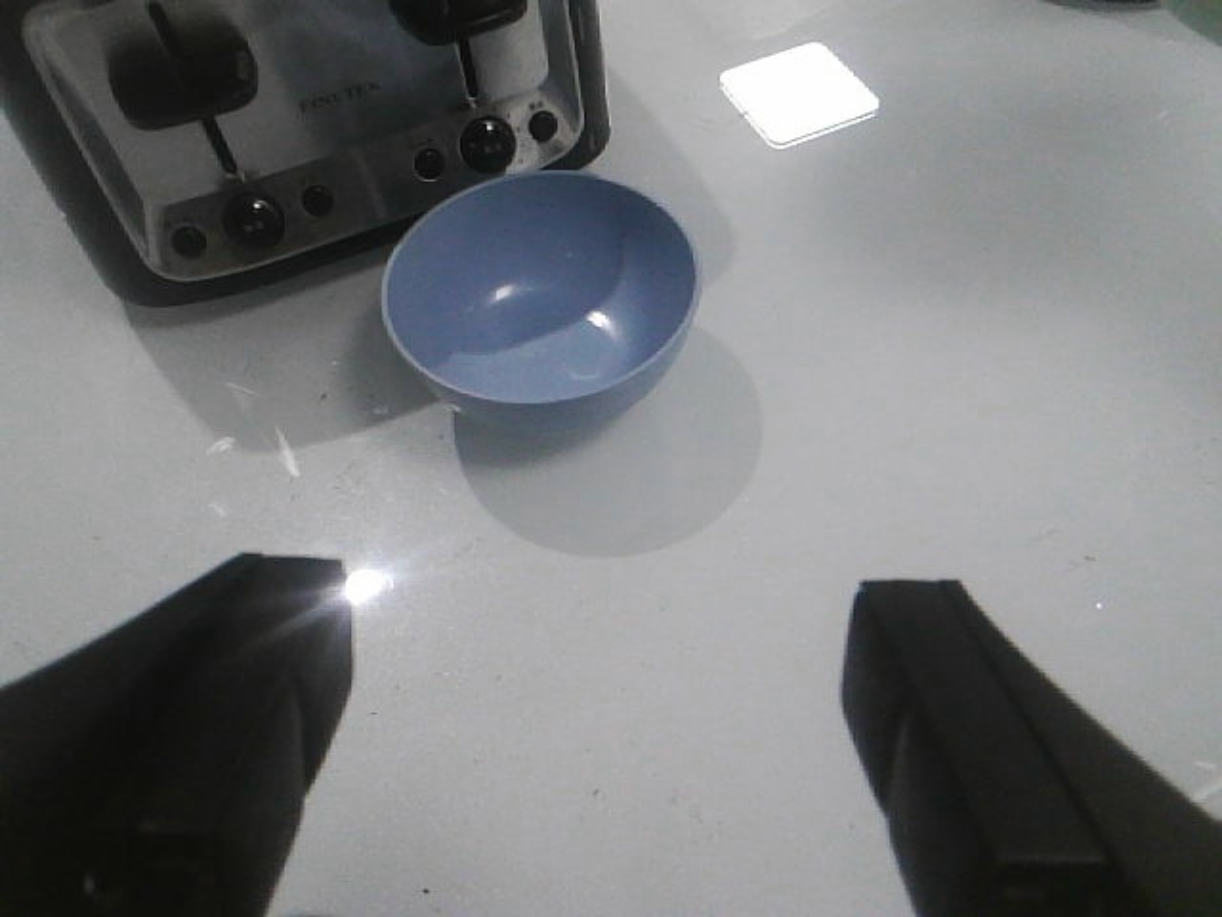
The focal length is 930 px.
the blue bowl at [541, 295] width, estimated	13.0 centimetres.
depth of the blue bowl at [541, 295]	45.3 centimetres.
